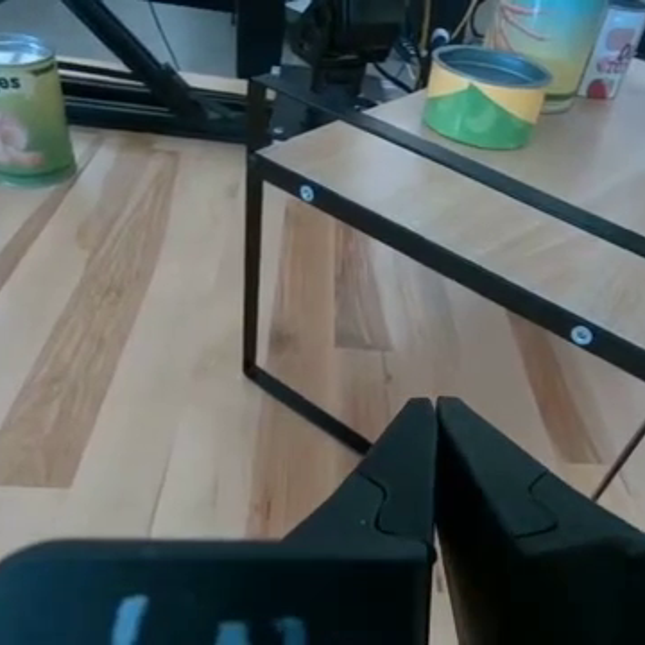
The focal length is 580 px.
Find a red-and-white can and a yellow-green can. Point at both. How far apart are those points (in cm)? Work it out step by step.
Red-and-white can: pixel (627, 27), depth ≈ 37.7 cm
Yellow-green can: pixel (488, 83), depth ≈ 28.9 cm
Offset in the image plane ≈ 13.2 cm
Depth offset = 37.7 - 28.9 = 8.8 cm
Total distance = √(offset in the image plane² + depth offset²) = √(13.2² + 8.8²) = 15.9 cm
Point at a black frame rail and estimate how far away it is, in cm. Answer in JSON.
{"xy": [516, 298], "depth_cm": 22.0}
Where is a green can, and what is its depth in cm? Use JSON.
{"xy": [6, 63], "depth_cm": 41.9}
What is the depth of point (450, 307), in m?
0.441
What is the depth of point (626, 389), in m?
0.401
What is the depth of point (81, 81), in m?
0.604
